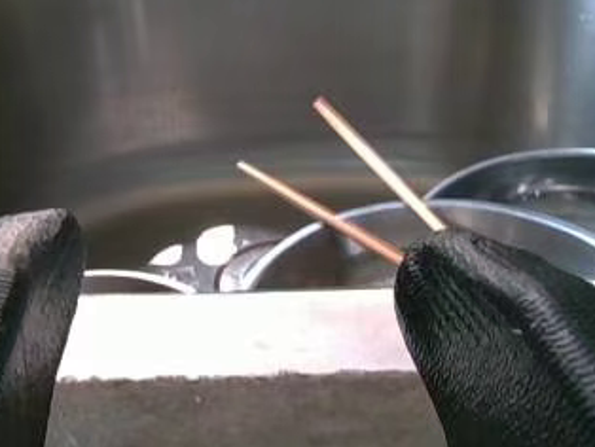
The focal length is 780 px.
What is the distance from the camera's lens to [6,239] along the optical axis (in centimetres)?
8.6

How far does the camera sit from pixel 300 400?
0.387 ft

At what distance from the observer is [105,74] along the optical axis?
53.8 centimetres

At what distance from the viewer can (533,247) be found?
0.417 m

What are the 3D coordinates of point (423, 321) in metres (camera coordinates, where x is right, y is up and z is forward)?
(0.016, -0.013, 0.104)

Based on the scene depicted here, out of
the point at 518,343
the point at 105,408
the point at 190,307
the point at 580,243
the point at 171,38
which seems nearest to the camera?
the point at 518,343

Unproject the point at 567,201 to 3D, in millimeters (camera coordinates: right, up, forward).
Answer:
(144, 12, 439)

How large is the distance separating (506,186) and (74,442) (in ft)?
1.235

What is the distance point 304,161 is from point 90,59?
172 millimetres

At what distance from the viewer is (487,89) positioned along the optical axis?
1.773 feet

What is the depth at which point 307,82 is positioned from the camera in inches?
22.64

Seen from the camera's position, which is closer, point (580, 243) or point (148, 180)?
point (580, 243)

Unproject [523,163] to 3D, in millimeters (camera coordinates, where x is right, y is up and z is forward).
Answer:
(126, 34, 457)

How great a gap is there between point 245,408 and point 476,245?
0.141ft

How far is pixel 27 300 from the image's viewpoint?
78mm

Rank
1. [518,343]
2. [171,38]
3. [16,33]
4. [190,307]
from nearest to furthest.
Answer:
[518,343] → [190,307] → [16,33] → [171,38]

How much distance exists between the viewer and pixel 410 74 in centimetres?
56.2

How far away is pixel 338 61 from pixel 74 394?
0.477 meters

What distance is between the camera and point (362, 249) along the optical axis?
1.382ft

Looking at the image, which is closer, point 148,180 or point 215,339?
point 215,339

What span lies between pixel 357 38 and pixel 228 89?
10.1 centimetres

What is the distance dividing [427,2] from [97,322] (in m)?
0.462

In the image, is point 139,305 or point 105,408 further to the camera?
point 139,305
